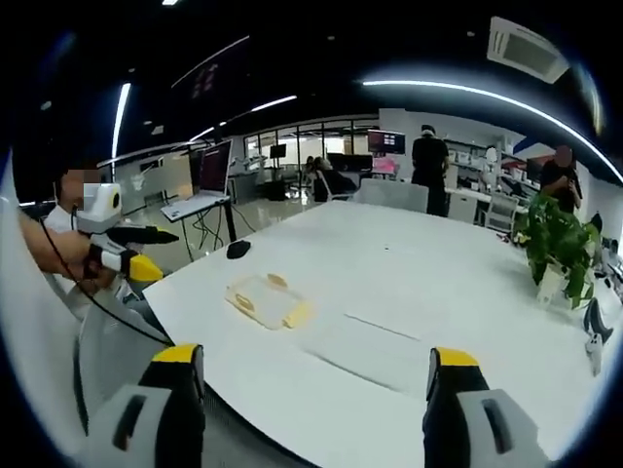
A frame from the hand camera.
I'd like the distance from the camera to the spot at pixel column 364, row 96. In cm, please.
approximately 384.1 cm
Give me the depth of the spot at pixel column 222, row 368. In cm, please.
approximately 26.4 cm
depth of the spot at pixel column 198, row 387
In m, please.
approximately 0.066 m
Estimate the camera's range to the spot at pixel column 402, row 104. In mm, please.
approximately 3642 mm
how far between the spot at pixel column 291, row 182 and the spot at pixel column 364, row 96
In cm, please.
approximately 298.6 cm
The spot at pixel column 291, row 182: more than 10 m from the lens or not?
no
